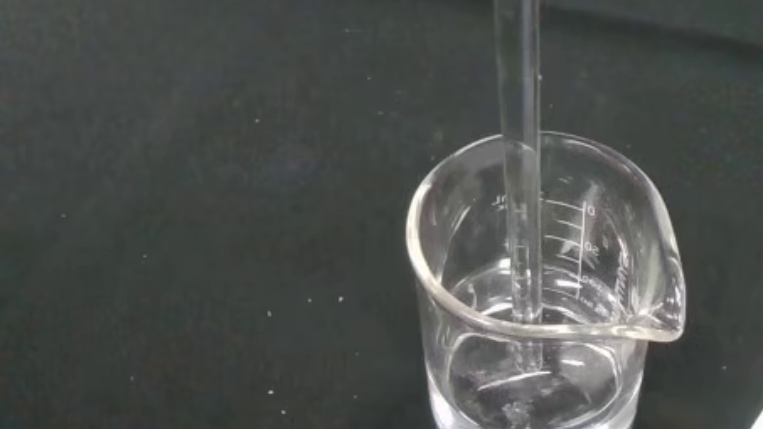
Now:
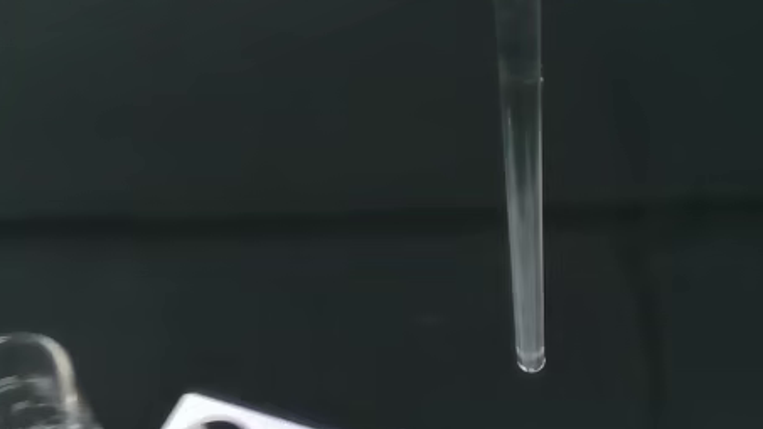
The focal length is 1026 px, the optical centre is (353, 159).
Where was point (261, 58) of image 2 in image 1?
out of view
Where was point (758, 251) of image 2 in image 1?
out of view
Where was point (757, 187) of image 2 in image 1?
out of view
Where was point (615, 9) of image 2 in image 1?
out of view
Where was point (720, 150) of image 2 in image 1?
out of view
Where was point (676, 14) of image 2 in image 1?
out of view
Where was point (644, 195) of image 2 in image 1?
out of view
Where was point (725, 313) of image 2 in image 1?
out of view
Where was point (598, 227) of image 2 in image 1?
out of view
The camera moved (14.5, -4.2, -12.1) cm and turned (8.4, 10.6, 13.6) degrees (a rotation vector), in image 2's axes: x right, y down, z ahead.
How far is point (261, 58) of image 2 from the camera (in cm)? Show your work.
Same point in image 1: out of view, so can't triangulate
Depth ≈ 70.1 cm
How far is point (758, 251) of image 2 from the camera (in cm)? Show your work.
Same point in image 1: out of view, so can't triangulate
Depth ≈ 51.8 cm
